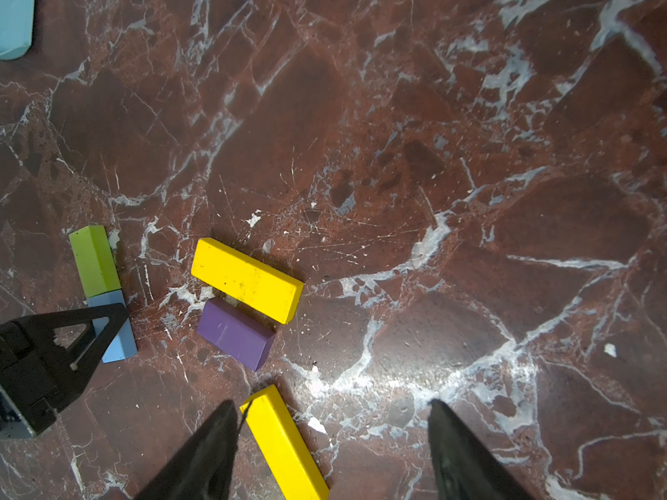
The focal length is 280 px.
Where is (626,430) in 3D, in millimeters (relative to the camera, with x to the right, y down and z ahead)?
(172, 98, 166)

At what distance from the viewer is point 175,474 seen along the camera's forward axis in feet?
0.210

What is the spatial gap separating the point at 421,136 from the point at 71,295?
373mm

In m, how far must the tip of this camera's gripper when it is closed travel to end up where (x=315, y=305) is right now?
0.123

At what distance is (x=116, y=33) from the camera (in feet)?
0.810

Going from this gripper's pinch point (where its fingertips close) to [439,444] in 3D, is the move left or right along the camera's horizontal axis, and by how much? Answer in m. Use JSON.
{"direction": "right", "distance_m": 0.032}

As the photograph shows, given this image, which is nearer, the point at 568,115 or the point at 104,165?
the point at 568,115

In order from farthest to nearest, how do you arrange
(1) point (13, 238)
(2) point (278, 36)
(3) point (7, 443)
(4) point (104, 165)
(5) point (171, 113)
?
(3) point (7, 443) → (1) point (13, 238) → (4) point (104, 165) → (5) point (171, 113) → (2) point (278, 36)

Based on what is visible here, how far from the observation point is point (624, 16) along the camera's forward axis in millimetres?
149

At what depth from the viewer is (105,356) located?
264 mm

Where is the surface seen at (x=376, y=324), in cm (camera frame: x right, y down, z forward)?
(3.1, 5.0, 20.4)

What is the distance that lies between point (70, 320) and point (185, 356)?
90 mm

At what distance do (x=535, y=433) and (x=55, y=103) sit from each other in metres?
0.483

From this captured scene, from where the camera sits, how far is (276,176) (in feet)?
0.708

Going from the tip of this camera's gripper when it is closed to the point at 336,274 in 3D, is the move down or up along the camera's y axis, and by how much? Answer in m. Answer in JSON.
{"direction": "up", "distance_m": 0.034}

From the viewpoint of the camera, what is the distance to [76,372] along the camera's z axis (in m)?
0.212

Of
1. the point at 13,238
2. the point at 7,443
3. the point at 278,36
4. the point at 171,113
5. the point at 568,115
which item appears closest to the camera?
the point at 568,115

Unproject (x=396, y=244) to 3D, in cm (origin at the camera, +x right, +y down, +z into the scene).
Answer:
(4.3, -0.3, 19.4)

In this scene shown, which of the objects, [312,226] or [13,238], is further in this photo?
[13,238]

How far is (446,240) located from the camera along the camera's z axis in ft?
0.605

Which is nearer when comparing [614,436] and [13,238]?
[614,436]

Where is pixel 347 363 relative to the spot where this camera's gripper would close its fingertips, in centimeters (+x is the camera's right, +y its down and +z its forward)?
(1.1, 2.9, 11.8)

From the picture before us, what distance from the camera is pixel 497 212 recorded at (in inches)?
6.87

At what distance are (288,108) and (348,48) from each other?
0.055m

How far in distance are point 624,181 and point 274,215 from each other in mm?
216

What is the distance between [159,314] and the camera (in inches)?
10.37

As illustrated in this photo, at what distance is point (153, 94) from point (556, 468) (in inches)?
15.56
